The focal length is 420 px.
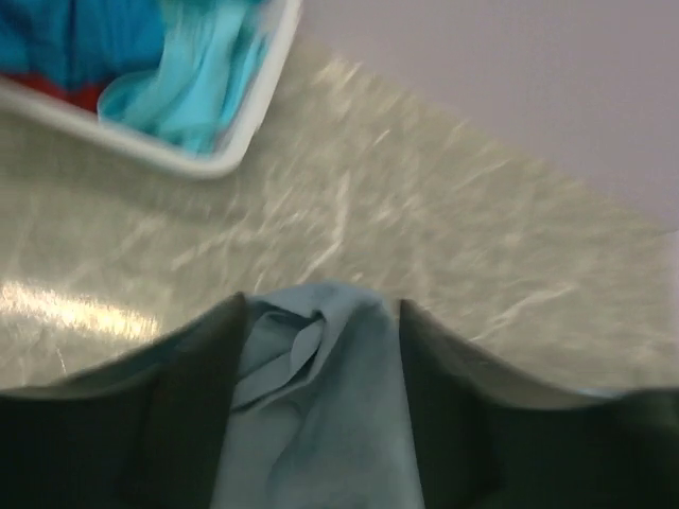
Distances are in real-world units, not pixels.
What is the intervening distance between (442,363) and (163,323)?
0.348m

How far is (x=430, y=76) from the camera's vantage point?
0.558 metres

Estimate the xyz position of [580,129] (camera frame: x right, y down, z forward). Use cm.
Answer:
(35.3, -18.5, 59.7)

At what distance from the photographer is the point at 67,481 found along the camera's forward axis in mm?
56

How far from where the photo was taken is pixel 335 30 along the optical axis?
517mm

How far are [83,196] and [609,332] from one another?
2.379ft

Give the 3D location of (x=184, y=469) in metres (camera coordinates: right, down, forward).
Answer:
(-0.033, 0.045, 0.088)

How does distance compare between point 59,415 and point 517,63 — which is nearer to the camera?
point 59,415

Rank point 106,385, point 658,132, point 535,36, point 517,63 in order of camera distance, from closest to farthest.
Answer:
point 106,385 < point 535,36 < point 517,63 < point 658,132

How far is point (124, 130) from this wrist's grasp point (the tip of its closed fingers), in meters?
0.275

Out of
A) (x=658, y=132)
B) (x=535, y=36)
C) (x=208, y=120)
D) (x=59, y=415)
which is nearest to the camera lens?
(x=59, y=415)

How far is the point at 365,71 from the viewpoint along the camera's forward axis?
1.861 ft

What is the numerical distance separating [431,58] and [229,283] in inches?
14.98

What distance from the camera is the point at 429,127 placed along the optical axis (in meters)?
0.592

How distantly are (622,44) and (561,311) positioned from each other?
0.350 meters

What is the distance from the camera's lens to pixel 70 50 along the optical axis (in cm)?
30.4

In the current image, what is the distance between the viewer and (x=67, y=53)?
0.994 feet

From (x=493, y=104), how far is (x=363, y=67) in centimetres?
19.1

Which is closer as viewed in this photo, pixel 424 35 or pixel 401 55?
pixel 424 35

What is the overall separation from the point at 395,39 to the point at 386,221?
227 millimetres

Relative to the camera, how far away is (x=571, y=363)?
1.919 feet

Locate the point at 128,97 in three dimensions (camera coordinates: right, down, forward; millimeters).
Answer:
(-169, -129, 332)

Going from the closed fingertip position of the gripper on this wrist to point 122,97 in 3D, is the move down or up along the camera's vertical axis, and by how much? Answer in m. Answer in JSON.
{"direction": "up", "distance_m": 0.147}

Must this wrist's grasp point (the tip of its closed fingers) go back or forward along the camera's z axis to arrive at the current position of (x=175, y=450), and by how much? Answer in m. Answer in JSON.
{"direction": "back", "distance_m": 0.066}

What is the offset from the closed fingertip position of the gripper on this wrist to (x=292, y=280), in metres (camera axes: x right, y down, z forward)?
(-0.043, 0.007, 0.296)

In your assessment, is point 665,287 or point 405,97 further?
point 665,287

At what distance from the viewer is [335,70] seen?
1.798ft
